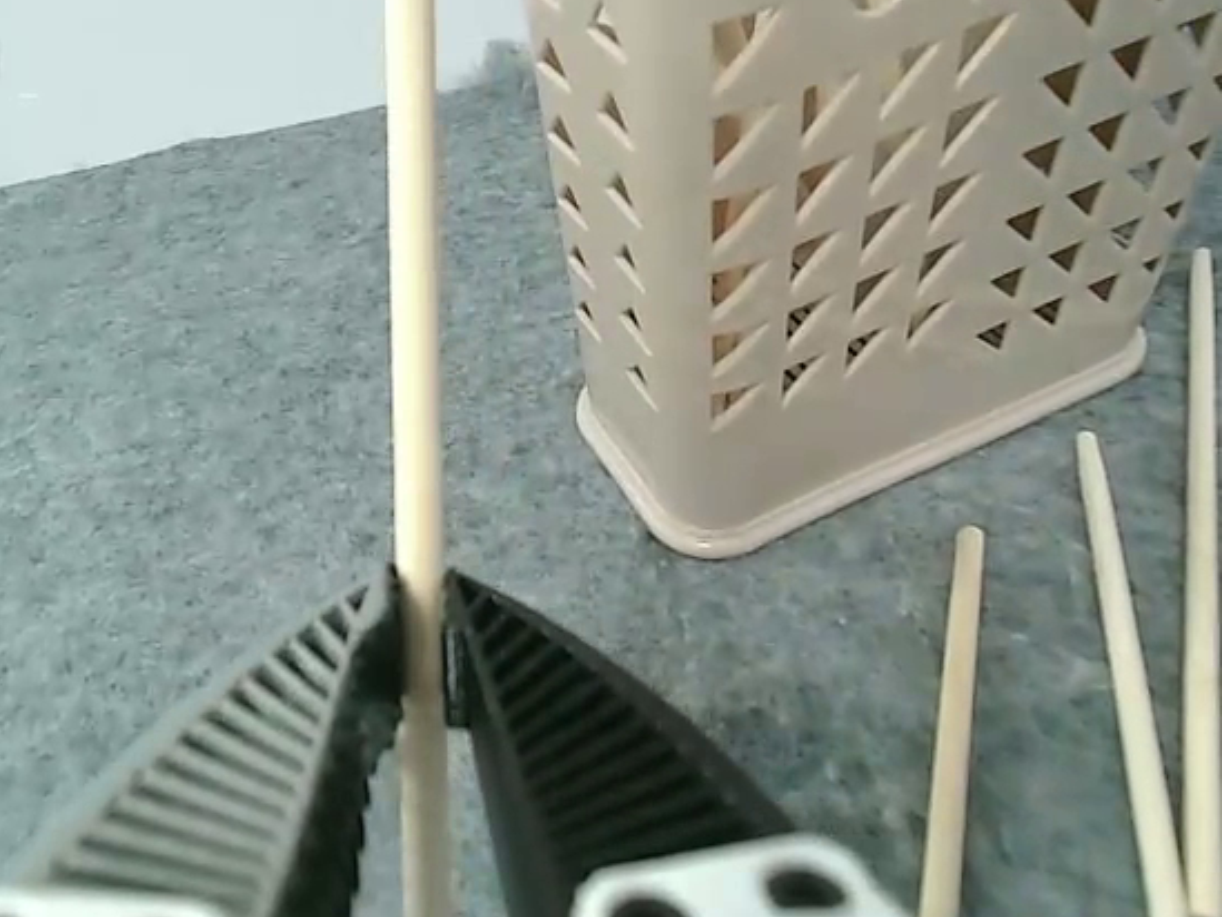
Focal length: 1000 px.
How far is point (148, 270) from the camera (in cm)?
36.8
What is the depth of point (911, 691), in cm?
20.9
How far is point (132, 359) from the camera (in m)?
0.332
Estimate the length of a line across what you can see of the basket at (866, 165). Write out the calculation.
True size ≈ 14.6 cm
Opposite edges: (559, 217), (1187, 217)
Size in pixels = 1187 − 559 = 628 px
